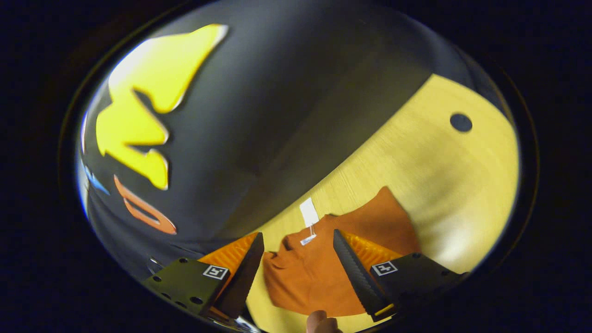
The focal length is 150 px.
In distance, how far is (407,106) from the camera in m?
0.256

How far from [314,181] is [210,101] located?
0.314 m

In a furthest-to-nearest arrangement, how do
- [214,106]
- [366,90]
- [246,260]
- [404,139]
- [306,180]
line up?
[306,180]
[404,139]
[366,90]
[214,106]
[246,260]

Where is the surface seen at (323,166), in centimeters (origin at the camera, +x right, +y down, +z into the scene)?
(6.3, -1.0, 34.3)

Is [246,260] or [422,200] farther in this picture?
[422,200]

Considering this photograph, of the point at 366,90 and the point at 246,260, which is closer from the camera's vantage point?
the point at 246,260

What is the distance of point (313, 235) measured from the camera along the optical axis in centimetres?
32.7

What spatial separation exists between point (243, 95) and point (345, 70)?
14.9 centimetres

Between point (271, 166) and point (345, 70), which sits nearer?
point (345, 70)

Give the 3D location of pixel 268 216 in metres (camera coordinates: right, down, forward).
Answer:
(-0.097, 0.183, 0.486)

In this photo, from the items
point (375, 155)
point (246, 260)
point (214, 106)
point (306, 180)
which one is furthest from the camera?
point (306, 180)

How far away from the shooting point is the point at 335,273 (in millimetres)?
223

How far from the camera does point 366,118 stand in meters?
0.262

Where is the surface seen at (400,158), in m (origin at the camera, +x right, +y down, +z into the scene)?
(0.205, -0.025, 0.243)

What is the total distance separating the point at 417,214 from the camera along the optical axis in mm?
174

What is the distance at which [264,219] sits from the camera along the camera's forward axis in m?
0.494

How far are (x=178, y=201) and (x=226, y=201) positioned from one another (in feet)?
0.427

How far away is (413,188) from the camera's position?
0.658 ft

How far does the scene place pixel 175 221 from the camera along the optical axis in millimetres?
323

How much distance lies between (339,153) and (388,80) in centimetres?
21.4

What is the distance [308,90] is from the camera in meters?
0.178

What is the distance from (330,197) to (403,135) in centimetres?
23.9

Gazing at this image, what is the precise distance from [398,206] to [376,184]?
0.250ft
